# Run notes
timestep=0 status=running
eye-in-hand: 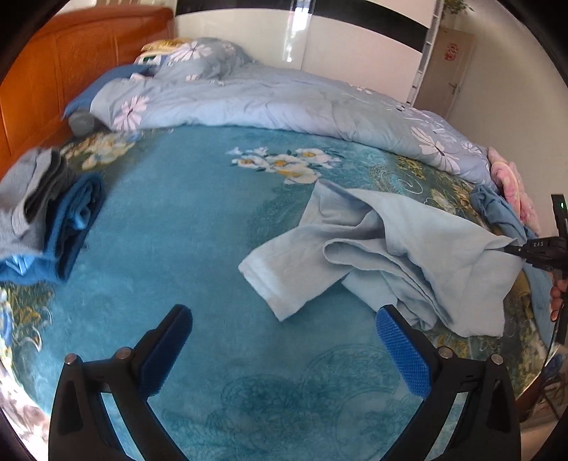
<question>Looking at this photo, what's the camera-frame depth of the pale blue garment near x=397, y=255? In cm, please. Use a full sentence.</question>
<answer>As far as I can tell, the pale blue garment near x=397, y=255 is 20.9 centimeters from the camera.</answer>
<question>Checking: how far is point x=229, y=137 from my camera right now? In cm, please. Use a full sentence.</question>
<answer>Seen from the camera, point x=229, y=137 lies at a depth of 45.6 centimeters.</answer>
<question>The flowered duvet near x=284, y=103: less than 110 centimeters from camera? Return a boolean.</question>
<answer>True</answer>
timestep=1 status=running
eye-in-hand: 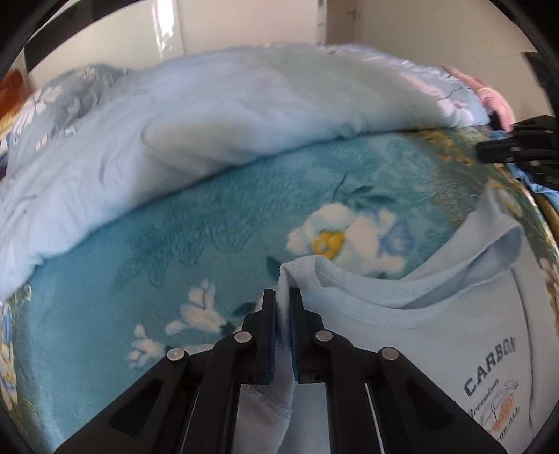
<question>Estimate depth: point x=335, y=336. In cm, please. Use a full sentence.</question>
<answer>The range from the camera to point x=335, y=336 is 7.3 centimeters.</answer>
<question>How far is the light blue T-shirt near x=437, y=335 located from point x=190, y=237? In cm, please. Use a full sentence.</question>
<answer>The straight-line distance between the light blue T-shirt near x=437, y=335 and point x=190, y=237 is 19.8 centimeters.</answer>
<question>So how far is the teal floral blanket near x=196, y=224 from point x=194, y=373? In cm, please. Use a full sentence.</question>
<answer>A string stretched from the teal floral blanket near x=196, y=224 to point x=194, y=373 would measure 13.1 centimeters.</answer>
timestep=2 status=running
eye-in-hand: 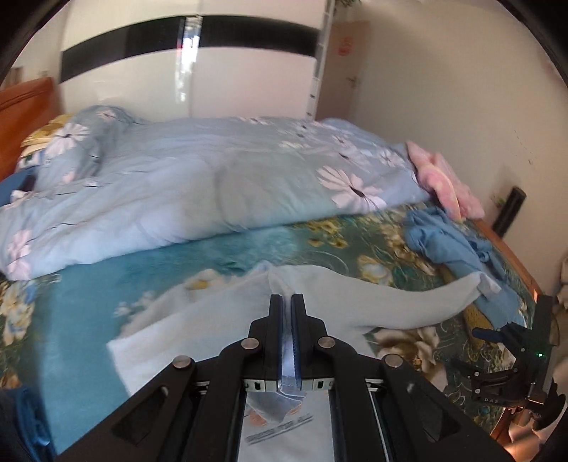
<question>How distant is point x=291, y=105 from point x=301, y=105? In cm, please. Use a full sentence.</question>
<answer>Point x=301, y=105 and point x=291, y=105 are 10.6 centimeters apart.</answer>
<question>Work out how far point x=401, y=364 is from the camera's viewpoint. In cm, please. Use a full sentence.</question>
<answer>Point x=401, y=364 sits 6.2 centimeters from the camera.</answer>
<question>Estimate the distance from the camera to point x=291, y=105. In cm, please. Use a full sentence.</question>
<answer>The distance between the lens and point x=291, y=105 is 155.6 centimeters.</answer>
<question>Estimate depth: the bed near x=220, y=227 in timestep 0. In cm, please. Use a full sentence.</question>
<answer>The scene depth at the bed near x=220, y=227 in timestep 0 is 28.3 centimeters.</answer>
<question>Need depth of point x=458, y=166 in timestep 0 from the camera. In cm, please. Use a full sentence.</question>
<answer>Point x=458, y=166 in timestep 0 has a depth from the camera of 49.8 centimeters.</answer>
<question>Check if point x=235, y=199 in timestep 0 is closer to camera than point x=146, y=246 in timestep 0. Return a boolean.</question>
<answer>False</answer>
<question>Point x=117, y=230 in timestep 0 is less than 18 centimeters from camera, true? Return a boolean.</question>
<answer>False</answer>
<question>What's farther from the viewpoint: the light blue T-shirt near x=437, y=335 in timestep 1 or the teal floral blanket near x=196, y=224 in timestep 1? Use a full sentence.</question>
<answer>Checking the light blue T-shirt near x=437, y=335 in timestep 1 against the teal floral blanket near x=196, y=224 in timestep 1, the farther from the camera turns out to be the teal floral blanket.</answer>
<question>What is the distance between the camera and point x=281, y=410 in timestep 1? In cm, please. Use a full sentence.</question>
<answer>Point x=281, y=410 in timestep 1 lies at roughly 9.1 centimeters from the camera.</answer>
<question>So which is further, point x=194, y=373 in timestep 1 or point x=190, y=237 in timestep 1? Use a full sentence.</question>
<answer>Given point x=194, y=373 in timestep 1 and point x=190, y=237 in timestep 1, the farther one from the lens is point x=190, y=237 in timestep 1.</answer>
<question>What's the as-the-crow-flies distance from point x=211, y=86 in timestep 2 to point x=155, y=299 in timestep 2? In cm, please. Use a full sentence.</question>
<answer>distance from point x=211, y=86 in timestep 2 to point x=155, y=299 in timestep 2 is roughly 154.0 centimeters</answer>
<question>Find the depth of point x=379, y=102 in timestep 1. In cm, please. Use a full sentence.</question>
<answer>Point x=379, y=102 in timestep 1 sits 22.0 centimeters from the camera.</answer>
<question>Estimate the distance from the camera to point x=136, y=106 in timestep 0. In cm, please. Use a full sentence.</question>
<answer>The distance from the camera to point x=136, y=106 in timestep 0 is 44.8 centimeters.</answer>
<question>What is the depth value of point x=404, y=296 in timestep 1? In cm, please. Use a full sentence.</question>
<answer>The camera sees point x=404, y=296 in timestep 1 at a depth of 12.0 centimeters.</answer>
